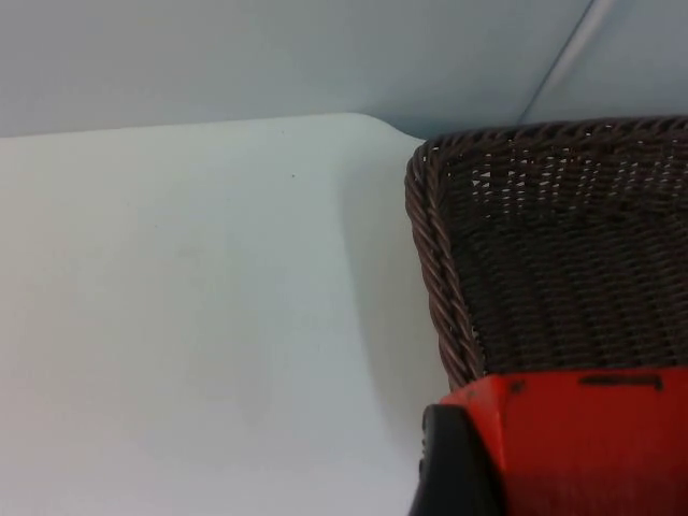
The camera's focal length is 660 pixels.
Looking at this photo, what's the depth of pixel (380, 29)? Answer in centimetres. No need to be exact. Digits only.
37
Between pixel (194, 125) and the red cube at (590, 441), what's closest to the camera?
red cube at (590, 441)
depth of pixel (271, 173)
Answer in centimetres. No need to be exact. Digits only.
41
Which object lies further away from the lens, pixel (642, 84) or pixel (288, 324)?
pixel (642, 84)
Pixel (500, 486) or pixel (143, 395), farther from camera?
pixel (143, 395)
